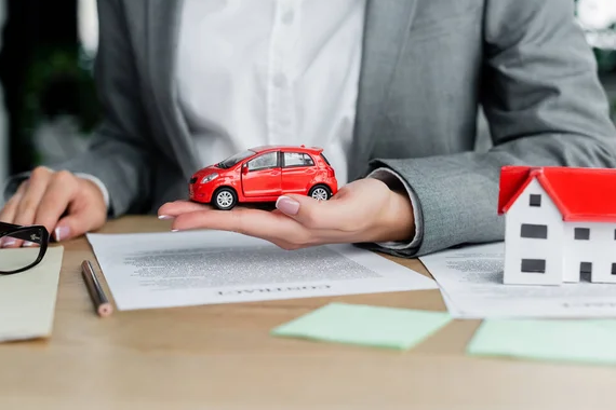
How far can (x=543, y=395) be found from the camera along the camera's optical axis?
0.42 meters

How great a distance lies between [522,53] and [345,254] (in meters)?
0.49

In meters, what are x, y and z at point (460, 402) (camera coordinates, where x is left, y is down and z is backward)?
(-0.09, 0.11, -0.41)

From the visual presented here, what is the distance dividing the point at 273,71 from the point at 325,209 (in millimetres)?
545

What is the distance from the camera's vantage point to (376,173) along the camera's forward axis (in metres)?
0.83

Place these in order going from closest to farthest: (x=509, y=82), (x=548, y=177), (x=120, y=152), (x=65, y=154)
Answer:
(x=548, y=177), (x=509, y=82), (x=120, y=152), (x=65, y=154)

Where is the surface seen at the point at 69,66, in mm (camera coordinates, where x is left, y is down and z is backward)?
(1073, -625, -3222)

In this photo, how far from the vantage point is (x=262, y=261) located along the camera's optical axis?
2.50 feet

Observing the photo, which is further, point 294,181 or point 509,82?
point 509,82

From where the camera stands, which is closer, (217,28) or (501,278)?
(501,278)

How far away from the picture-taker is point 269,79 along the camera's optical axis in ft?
3.87

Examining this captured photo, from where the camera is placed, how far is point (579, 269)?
66 centimetres

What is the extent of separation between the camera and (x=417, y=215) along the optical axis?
791mm

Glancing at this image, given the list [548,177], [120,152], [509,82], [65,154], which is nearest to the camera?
[548,177]

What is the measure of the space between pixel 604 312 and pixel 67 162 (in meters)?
0.88

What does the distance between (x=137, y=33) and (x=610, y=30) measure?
79.9 inches

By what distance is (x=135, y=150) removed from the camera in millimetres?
1342

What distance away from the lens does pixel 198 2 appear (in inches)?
47.2

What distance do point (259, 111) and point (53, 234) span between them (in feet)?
1.39

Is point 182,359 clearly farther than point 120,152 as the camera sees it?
No

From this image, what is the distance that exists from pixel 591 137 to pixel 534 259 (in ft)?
1.39

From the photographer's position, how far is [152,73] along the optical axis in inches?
46.2

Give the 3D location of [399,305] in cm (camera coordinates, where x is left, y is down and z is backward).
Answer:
(-8, 8, -60)
